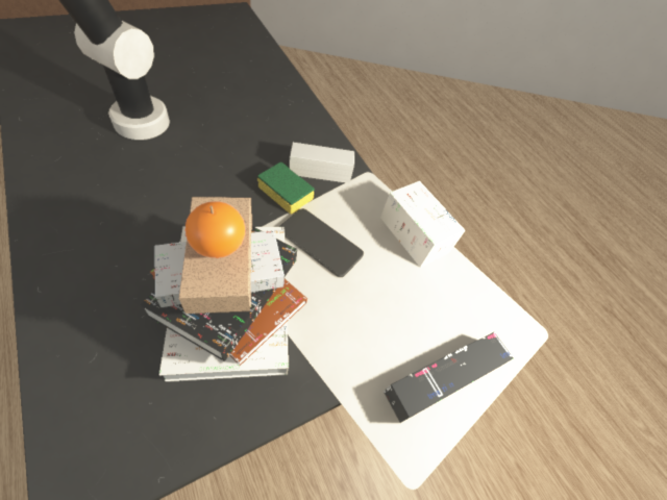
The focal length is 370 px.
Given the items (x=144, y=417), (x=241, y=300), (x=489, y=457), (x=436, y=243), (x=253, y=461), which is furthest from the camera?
(x=489, y=457)

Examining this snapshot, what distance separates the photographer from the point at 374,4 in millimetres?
2361

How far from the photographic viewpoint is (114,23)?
0.569 metres

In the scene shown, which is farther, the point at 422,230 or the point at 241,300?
the point at 422,230

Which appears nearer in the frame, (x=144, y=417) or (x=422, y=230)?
(x=144, y=417)

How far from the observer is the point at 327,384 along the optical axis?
1.675ft

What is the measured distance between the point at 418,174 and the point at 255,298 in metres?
1.754

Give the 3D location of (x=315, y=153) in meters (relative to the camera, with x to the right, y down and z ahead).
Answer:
(-0.034, -0.182, 0.699)

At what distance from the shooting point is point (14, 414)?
117.4cm

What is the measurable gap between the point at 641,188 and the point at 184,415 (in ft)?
9.256

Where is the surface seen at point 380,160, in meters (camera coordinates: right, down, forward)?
(0.267, -0.502, 2.087)

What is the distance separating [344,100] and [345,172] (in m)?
1.837

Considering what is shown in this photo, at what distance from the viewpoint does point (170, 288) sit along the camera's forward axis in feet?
1.452

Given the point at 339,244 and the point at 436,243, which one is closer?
the point at 436,243

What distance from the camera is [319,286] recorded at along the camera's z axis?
59.5 cm

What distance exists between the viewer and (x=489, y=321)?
60.2cm

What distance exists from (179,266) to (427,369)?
1.151 ft

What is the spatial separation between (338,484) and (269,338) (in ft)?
3.074

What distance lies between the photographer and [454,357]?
51.6cm

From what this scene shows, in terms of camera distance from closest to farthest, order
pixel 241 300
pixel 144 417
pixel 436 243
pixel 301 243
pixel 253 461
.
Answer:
pixel 241 300
pixel 144 417
pixel 436 243
pixel 301 243
pixel 253 461

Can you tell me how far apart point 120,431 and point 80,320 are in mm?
167

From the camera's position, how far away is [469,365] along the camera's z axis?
20.19 inches

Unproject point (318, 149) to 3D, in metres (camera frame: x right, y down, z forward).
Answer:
(-0.029, -0.192, 0.706)
